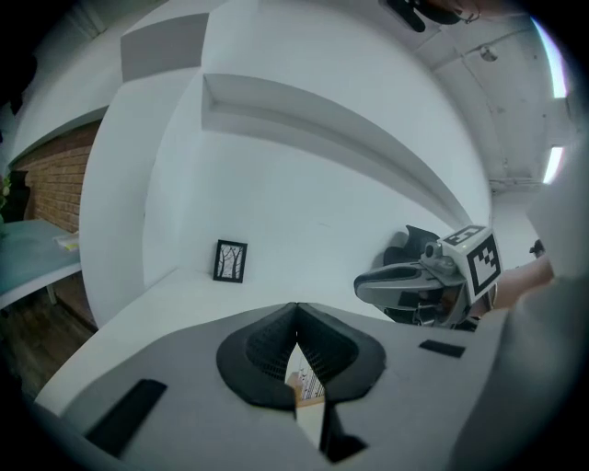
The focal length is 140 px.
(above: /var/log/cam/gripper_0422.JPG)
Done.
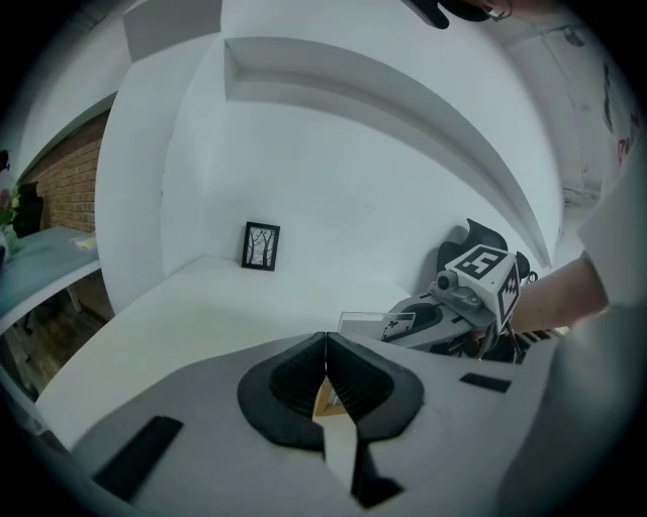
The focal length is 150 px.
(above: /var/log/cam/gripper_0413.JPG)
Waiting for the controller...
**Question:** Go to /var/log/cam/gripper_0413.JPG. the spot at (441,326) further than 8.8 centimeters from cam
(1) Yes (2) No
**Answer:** (1) Yes

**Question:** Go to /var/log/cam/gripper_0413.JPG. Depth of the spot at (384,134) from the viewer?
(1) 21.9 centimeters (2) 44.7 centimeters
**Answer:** (2) 44.7 centimeters

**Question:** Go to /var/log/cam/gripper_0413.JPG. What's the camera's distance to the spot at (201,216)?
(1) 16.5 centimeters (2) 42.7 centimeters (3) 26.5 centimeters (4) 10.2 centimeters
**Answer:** (2) 42.7 centimeters

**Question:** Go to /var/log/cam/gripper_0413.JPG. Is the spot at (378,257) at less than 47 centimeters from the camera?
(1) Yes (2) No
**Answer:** (2) No

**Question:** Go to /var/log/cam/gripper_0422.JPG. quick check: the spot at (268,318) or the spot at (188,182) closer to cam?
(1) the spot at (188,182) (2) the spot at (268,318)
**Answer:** (2) the spot at (268,318)

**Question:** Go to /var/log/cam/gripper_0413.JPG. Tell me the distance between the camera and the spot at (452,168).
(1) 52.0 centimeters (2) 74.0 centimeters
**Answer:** (1) 52.0 centimeters

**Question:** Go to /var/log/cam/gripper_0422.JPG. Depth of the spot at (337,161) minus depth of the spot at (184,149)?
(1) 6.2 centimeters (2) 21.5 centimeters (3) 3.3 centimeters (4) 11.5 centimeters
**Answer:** (2) 21.5 centimeters

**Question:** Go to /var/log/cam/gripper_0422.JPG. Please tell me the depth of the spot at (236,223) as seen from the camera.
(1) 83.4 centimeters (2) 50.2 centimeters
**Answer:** (2) 50.2 centimeters

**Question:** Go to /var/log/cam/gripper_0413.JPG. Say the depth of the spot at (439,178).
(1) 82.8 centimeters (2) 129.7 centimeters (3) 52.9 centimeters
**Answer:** (3) 52.9 centimeters

